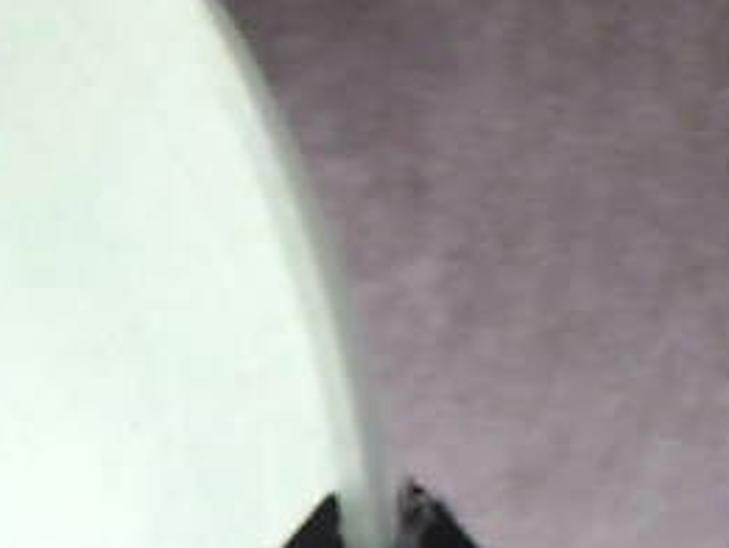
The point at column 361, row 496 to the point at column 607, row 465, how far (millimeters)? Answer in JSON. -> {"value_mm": 178}
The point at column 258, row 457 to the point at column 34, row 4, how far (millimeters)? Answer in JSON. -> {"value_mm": 63}
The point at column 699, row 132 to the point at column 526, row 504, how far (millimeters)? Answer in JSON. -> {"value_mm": 95}
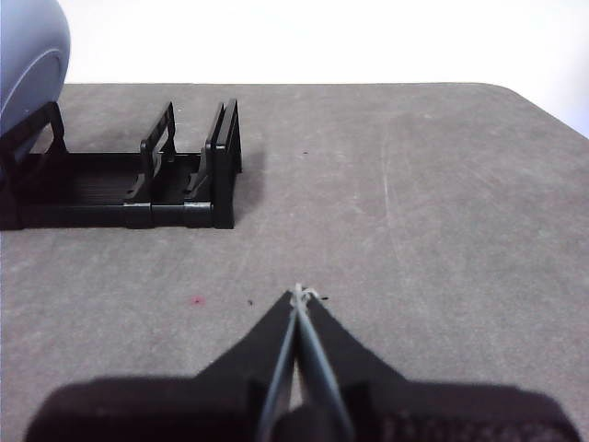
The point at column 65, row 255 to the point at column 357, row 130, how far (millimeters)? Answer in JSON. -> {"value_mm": 373}
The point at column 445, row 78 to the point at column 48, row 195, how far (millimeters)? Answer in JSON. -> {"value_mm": 636}
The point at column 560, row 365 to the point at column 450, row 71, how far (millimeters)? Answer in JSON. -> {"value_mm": 592}
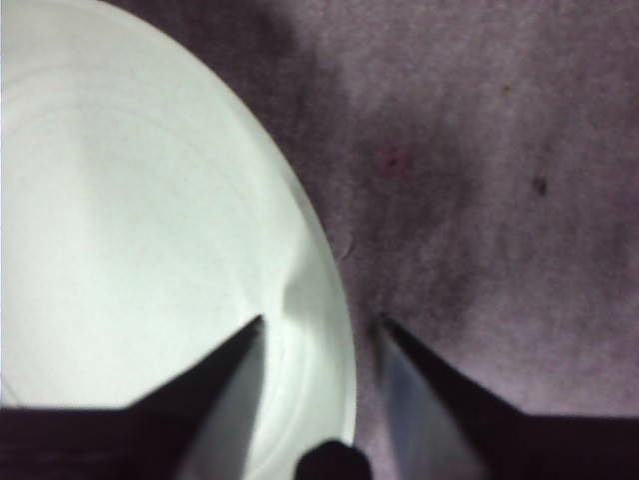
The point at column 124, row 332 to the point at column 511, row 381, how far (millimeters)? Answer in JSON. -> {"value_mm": 133}
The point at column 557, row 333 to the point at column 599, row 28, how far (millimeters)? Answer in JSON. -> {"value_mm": 76}
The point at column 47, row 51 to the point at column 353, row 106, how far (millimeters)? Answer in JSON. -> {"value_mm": 90}
